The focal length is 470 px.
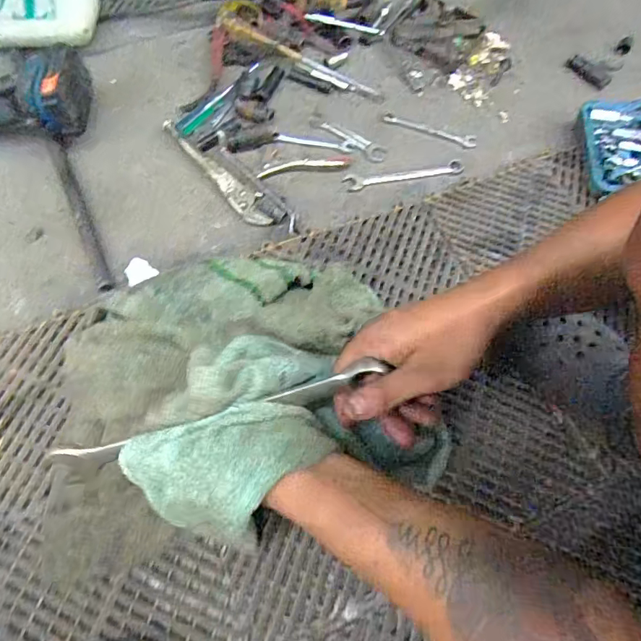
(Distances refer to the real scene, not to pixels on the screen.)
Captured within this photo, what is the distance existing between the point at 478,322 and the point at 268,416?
15.8cm

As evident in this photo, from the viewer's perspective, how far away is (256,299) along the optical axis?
0.499 m

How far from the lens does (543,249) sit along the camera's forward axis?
35.5 centimetres

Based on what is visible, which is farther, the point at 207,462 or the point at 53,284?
the point at 53,284

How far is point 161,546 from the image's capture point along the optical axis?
467 mm

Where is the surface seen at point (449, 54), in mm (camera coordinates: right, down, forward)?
(217, -449, 767)

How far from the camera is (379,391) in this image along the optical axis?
0.325 metres

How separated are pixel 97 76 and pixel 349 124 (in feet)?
1.326

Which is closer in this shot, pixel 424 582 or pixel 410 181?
pixel 424 582

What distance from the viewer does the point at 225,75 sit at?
760 mm

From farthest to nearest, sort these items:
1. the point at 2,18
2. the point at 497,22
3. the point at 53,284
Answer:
the point at 497,22 > the point at 2,18 > the point at 53,284

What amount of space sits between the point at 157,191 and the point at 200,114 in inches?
5.91

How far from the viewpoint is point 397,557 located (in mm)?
286

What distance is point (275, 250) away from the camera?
0.604 meters

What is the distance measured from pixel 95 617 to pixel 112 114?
2.087 ft

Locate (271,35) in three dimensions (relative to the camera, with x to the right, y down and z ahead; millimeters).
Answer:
(-83, -482, 746)

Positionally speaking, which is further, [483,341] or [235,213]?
[235,213]

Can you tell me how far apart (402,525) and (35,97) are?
64.2cm

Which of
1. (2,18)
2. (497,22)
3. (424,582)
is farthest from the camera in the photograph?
(497,22)

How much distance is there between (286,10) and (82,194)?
0.484 metres

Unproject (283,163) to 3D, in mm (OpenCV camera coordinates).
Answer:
(-54, -231, 662)

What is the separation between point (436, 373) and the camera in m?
0.319

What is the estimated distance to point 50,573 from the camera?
447mm
